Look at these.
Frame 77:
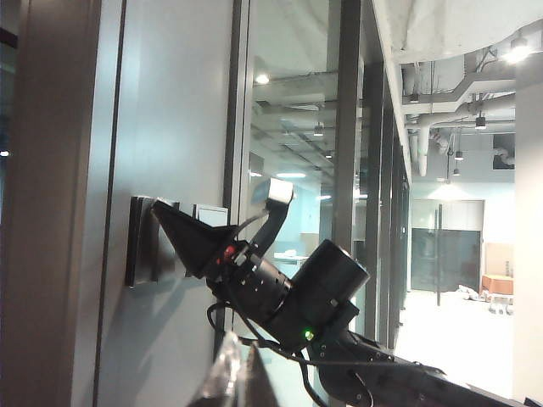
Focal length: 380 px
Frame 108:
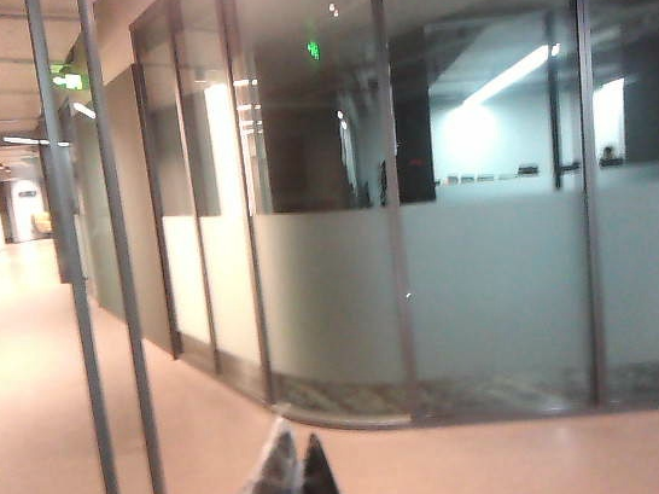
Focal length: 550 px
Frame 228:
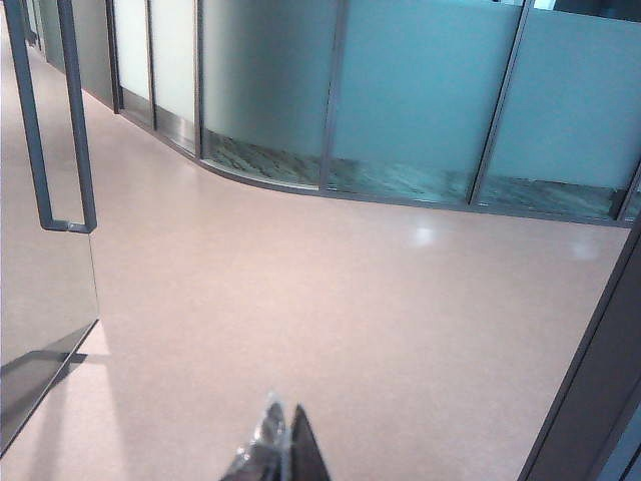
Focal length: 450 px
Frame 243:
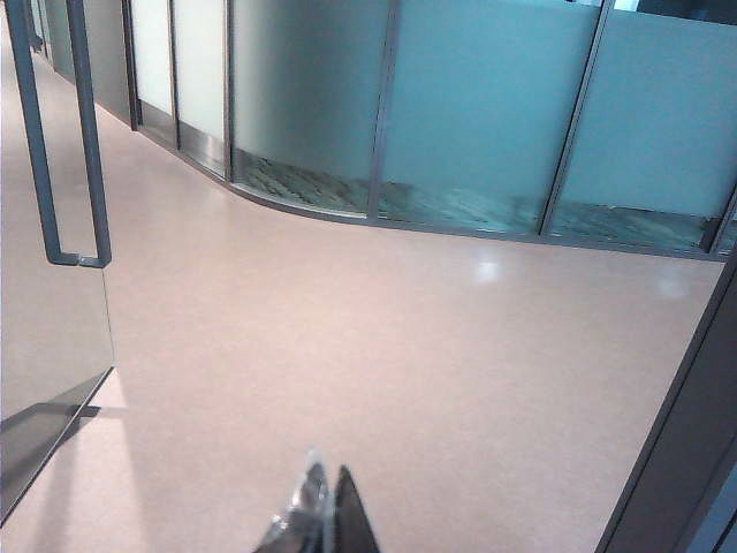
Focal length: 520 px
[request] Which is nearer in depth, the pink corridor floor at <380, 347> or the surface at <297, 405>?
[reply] The surface at <297, 405>
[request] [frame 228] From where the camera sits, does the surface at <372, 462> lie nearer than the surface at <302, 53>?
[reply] Yes
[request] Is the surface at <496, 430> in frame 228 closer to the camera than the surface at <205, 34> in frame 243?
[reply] Yes
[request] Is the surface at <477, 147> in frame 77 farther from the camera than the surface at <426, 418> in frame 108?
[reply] Yes
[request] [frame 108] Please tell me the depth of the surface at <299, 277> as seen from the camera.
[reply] 9.5 feet
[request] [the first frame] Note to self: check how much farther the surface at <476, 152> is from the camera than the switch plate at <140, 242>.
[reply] 14.9 feet
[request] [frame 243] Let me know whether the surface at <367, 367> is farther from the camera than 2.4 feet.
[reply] Yes
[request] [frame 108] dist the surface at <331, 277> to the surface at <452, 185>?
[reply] 2.5 feet
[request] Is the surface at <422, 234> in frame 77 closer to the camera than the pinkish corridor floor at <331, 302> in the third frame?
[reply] No
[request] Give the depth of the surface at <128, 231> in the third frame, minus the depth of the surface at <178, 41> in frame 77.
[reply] 5.1 feet
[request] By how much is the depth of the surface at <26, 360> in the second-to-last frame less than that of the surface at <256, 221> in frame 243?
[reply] 4.5 feet
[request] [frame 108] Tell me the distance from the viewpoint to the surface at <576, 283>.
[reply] 8.8 feet
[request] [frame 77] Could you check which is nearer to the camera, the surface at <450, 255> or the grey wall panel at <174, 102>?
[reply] The grey wall panel at <174, 102>
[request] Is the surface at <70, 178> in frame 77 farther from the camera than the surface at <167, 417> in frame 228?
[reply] No
